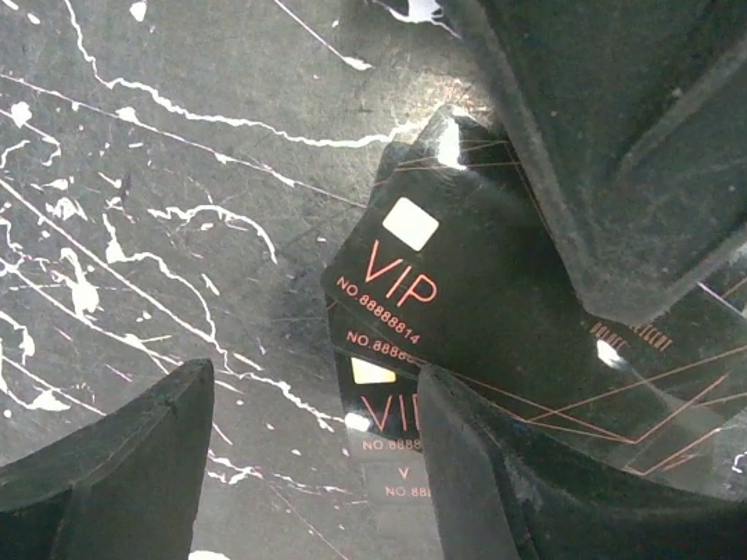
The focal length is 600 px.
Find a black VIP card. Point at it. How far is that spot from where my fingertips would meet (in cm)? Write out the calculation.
Where the fingertips would meet: pixel (312, 376), depth: about 14.9 cm
Black VIP card: pixel (444, 275), depth: about 15.1 cm
Ahead = object depth - fingertip depth = 15.1 - 14.9 = 0.2 cm
Right of the fingertips: about 3.3 cm
Down from the fingertips: about -2.5 cm
Distance = sqrt(ahead^2 + right^2 + down^2) = sqrt(0.2^2 + 3.3^2 + (-2.5)^2) = 4.1 cm
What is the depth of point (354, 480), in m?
0.172
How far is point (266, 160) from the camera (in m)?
0.157
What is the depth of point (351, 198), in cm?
15.3
